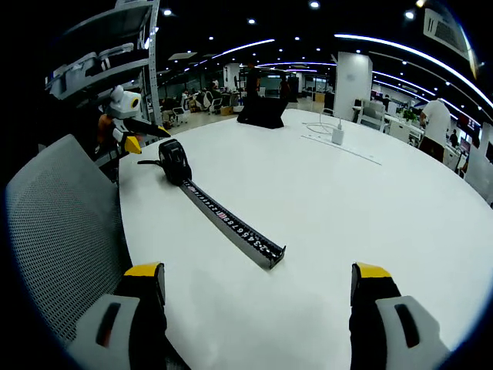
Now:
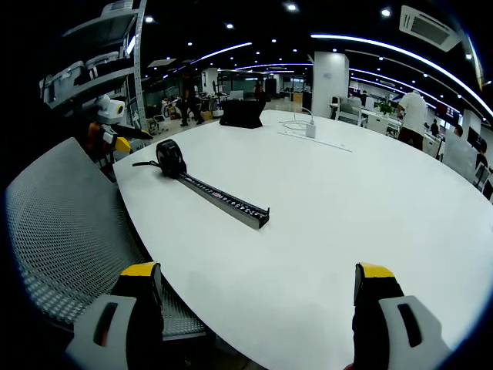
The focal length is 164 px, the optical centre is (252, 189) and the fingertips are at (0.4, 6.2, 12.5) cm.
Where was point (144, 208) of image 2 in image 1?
[140, 216]
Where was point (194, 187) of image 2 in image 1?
[197, 200]
